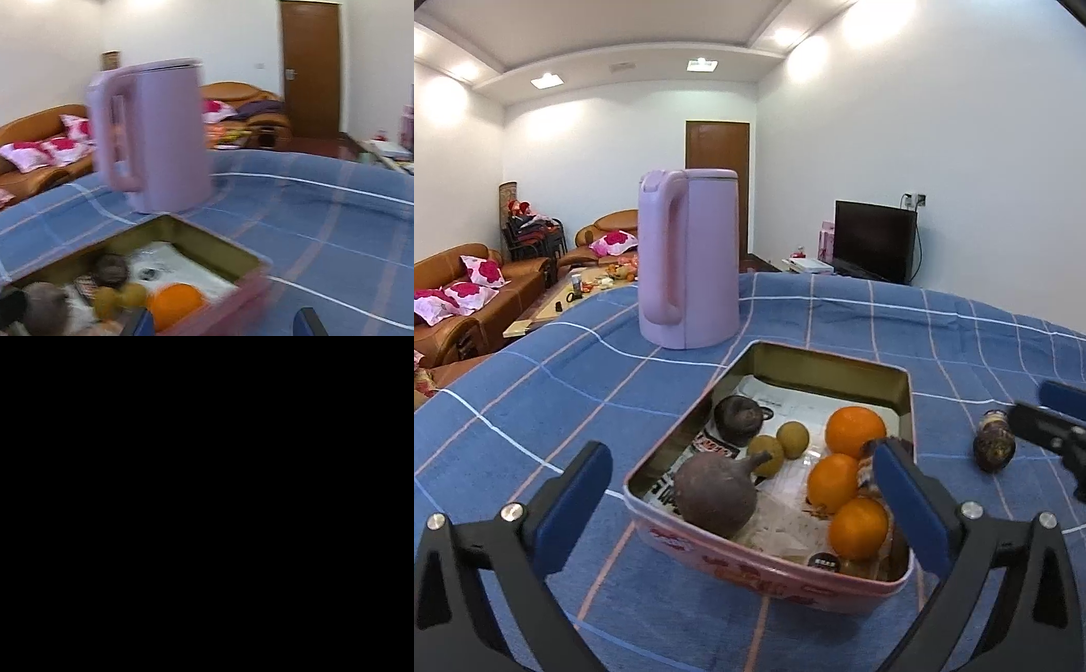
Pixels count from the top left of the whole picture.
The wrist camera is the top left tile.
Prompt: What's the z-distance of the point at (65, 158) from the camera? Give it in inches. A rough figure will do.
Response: 93

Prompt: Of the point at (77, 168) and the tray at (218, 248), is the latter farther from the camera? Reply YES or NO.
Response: NO

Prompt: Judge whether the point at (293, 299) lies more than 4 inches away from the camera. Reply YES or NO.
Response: YES

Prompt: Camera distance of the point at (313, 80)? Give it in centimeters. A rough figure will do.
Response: 403

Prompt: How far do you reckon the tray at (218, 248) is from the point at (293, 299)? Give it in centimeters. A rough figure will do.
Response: 8

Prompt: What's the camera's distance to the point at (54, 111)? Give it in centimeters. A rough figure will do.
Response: 293

